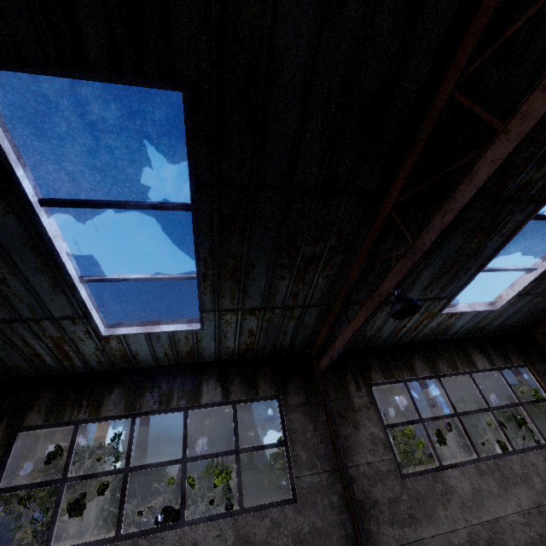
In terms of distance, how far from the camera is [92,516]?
18453 millimetres

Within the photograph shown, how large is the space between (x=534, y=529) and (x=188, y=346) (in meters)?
8.51

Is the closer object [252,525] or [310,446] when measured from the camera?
[252,525]

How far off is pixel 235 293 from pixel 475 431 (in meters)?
44.9

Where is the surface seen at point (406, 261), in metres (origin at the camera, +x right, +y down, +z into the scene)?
(1.87, -0.16, 3.82)

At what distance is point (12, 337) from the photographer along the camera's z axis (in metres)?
5.07

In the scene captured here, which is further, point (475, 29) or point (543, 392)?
point (543, 392)

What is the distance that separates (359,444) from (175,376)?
15.2 ft

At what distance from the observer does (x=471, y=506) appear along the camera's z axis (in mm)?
5965

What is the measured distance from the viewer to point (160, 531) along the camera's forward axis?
500 centimetres

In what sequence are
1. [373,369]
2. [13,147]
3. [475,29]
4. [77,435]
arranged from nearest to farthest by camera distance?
[475,29] → [13,147] → [77,435] → [373,369]

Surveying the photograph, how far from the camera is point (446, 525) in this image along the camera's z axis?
568 cm

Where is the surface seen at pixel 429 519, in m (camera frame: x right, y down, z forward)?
(3.27, 5.14, 5.70)

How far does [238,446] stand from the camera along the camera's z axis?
600cm

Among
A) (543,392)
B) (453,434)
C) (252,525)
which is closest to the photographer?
(252,525)

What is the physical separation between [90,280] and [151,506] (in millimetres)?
25480

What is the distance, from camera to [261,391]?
22.1ft

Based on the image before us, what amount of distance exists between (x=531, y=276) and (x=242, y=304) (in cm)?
717

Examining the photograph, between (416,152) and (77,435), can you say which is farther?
(77,435)

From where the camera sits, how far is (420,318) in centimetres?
732

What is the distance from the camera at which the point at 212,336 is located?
6.21 meters

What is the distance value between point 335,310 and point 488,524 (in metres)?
5.54

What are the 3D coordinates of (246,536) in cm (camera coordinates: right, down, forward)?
(-50, 491, 510)
